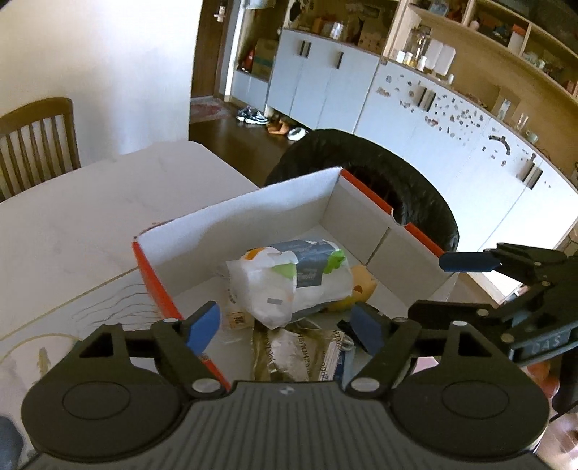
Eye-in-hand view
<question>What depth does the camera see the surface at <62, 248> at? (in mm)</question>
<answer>290 mm.</answer>
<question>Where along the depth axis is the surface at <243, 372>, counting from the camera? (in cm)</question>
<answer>23.5 cm.</answer>
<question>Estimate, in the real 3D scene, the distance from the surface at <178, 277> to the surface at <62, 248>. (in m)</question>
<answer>0.207 m.</answer>
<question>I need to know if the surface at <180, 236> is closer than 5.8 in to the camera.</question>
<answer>Nope.</answer>
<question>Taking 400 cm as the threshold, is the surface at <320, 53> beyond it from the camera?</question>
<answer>Nope.</answer>
